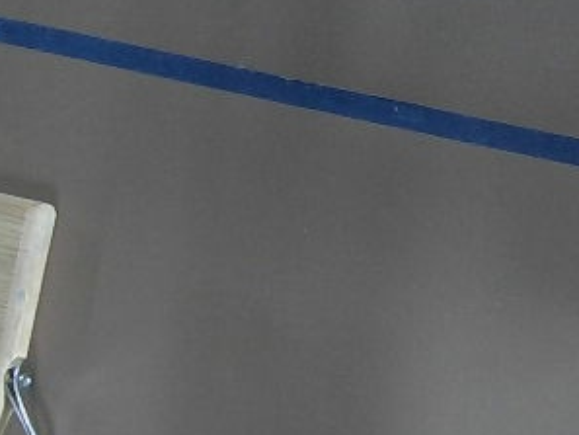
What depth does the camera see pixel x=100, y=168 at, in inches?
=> 14.2 inches or so.
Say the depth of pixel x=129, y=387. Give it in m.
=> 0.360 meters.
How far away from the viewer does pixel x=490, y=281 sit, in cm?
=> The camera is 33.5 centimeters from pixel x=490, y=281.
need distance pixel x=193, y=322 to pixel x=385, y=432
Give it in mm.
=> It's about 86 millimeters.
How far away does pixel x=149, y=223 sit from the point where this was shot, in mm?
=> Estimated at 358 millimeters.
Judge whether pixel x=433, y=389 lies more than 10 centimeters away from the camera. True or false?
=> True.
